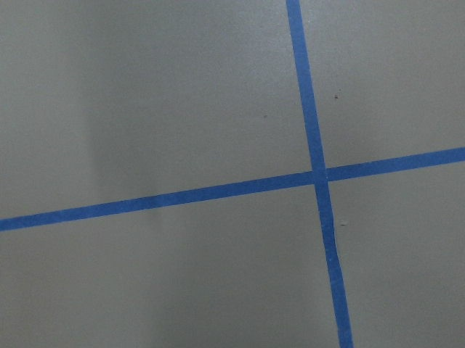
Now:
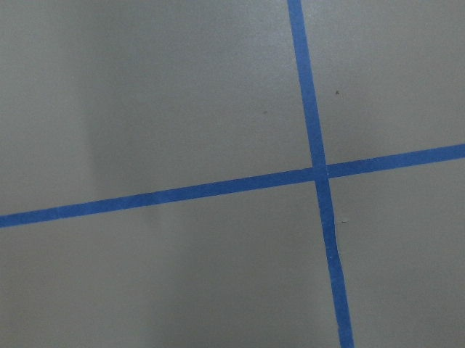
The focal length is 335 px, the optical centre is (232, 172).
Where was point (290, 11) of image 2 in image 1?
[289, 17]
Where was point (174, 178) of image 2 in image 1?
[176, 182]
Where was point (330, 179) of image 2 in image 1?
[329, 182]
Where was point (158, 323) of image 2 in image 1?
[160, 325]
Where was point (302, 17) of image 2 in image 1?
[301, 22]
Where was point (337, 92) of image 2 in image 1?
[336, 96]
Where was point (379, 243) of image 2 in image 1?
[378, 245]
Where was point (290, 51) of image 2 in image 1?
[290, 56]
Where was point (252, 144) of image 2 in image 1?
[252, 148]
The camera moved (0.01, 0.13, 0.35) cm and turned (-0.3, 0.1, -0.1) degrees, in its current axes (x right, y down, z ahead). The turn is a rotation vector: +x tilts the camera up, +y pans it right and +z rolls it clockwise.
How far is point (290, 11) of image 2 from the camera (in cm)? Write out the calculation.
In image 1: (289, 17)
Lens distortion: small
Corrected for the turn = (289, 17) rotated by (0.3, -0.1, 0.1) degrees = (289, 15)
Disparity in y = 15 - 11 = 4 px, too small to triangulate
Depth ≈ 25.7 cm
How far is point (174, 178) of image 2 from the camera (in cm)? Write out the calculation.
In image 1: (176, 182)
Lens distortion: small
Corrected for the turn = (176, 182) rotated by (0.3, -0.1, 0.1) degrees = (175, 180)
Disparity in y = 180 - 178 = 2 px, too small to triangulate
Depth ≈ 26.5 cm
